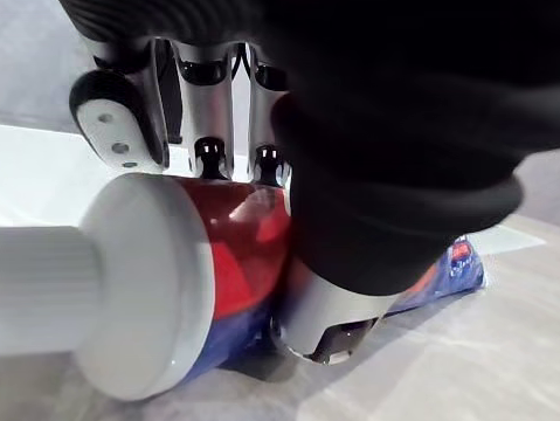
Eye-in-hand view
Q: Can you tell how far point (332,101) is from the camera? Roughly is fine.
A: about 6 cm
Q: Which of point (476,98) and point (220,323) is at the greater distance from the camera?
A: point (220,323)
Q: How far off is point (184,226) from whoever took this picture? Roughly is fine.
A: about 8 cm
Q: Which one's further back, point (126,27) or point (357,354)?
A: point (357,354)
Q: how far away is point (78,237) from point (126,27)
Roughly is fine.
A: about 5 cm
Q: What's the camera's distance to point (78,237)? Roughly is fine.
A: about 8 cm
